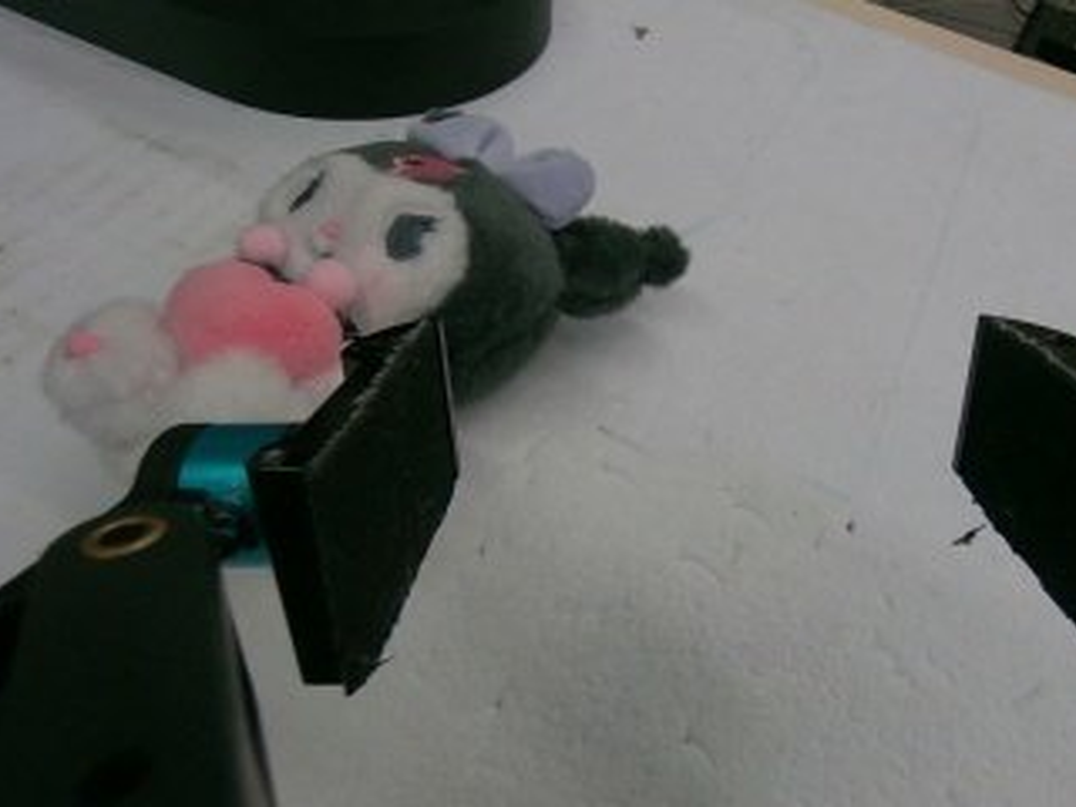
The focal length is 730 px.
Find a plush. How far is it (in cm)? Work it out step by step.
Location: (415, 226)
Opposite edges: (104, 455), (587, 161)
Size in the image = sqrt((587 - 104)^2 + (455 - 161)^2) = 565 px
Physical size ≈ 11.6 cm
Distance from the camera = focal length * physical size / size in the image = 730 * 11.6 / 565 = 15.0 cm
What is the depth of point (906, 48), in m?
0.330
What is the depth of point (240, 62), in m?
0.232
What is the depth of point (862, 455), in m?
0.190
